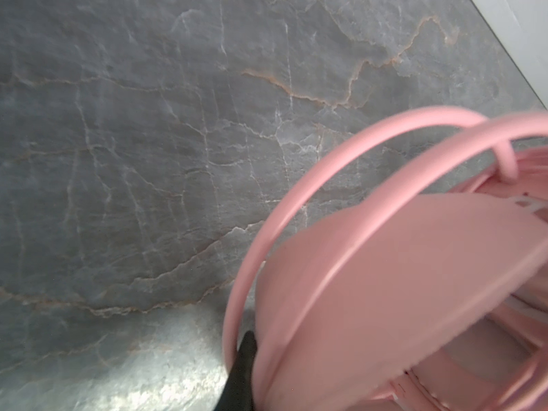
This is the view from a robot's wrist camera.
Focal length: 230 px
estimated depth of the point at (204, 206): 110 millimetres
the point at (130, 107) z distance from camera: 93 millimetres
depth order the point at (211, 380) vs the point at (4, 59) - farther: the point at (211, 380)
camera range to the point at (150, 387): 99 millimetres
the point at (13, 386) camera distance: 75 millimetres
the point at (143, 154) z-depth: 95 millimetres
true distance the point at (211, 380) to the point at (130, 107): 126 millimetres
